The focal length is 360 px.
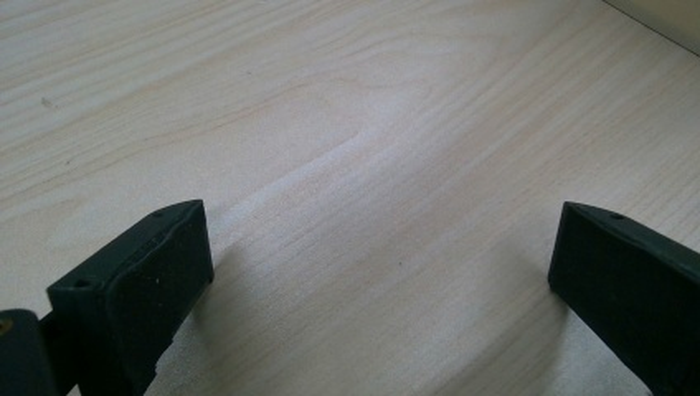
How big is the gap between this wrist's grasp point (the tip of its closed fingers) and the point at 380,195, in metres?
0.009

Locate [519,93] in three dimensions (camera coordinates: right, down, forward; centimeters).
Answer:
(6.4, -4.0, 13.5)

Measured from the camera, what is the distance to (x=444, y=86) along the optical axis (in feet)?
0.444

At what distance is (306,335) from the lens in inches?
3.84

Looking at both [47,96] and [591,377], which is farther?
[47,96]

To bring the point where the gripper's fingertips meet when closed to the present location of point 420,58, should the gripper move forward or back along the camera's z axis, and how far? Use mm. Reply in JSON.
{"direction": "forward", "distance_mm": 27}

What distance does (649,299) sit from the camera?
0.063 metres

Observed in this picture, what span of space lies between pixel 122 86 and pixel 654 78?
204 millimetres

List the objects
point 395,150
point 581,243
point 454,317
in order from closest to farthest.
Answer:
1. point 581,243
2. point 454,317
3. point 395,150

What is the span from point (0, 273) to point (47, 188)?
0.089 feet

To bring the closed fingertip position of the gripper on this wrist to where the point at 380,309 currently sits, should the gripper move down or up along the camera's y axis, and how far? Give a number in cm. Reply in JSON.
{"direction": "down", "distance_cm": 2.4}

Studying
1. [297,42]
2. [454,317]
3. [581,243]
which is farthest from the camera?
[297,42]

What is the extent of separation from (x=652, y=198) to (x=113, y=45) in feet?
0.670

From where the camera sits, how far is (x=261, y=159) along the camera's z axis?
12.0cm

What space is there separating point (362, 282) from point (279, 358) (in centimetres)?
3.0

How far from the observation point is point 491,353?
9.7 centimetres

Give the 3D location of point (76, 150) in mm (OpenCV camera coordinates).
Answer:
(-92, -16, 120)

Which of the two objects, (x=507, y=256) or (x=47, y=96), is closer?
(x=507, y=256)

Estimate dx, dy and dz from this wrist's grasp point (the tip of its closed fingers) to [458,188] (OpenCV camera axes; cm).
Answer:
(2.6, -1.1, 0.4)

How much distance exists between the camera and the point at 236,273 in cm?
10.4

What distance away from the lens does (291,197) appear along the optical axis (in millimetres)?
115

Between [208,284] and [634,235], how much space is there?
0.100 m

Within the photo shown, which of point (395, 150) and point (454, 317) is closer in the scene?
point (454, 317)

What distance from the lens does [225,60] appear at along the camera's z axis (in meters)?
0.138

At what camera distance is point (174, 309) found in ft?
0.238

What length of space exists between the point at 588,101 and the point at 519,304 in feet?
0.278

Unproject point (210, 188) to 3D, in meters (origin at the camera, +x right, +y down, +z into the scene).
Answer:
(-0.045, -0.003, 0.115)
